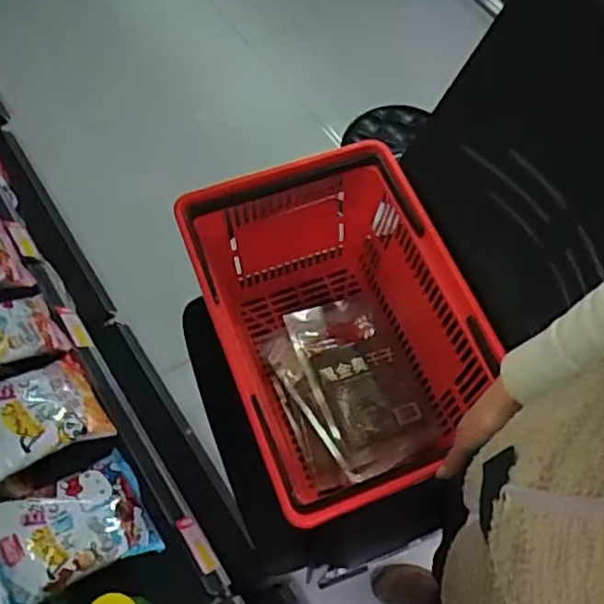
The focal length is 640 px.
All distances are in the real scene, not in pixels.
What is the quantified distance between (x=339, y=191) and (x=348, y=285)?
7.42 inches

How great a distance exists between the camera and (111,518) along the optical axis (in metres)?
0.93

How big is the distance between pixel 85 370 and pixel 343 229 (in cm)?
48.4

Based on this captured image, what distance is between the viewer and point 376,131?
1.56m

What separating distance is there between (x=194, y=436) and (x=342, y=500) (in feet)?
2.42

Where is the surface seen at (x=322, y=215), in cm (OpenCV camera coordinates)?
(3.3, -13.6, 101.2)

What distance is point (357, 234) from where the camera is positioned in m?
1.05

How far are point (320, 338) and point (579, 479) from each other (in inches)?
27.06

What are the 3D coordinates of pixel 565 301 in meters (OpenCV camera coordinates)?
(0.374, -0.001, 0.887)

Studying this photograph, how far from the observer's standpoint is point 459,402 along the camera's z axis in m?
0.88

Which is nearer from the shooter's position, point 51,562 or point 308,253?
point 51,562

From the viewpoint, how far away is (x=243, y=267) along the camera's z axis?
1045 millimetres

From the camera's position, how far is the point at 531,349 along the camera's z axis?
23.07 inches

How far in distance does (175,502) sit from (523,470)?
74.0 cm

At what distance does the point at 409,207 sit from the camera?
0.88m

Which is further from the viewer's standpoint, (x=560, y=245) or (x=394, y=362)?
(x=394, y=362)

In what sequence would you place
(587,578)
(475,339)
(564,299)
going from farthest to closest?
(564,299) → (475,339) → (587,578)

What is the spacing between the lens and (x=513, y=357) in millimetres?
595

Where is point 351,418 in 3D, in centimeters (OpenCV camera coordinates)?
(7.4, 17.3, 93.6)

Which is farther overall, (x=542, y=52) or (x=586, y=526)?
(x=542, y=52)

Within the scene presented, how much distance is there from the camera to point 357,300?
1.06 m

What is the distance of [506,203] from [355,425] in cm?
38.0

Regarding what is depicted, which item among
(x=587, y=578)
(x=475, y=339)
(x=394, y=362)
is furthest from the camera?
(x=394, y=362)
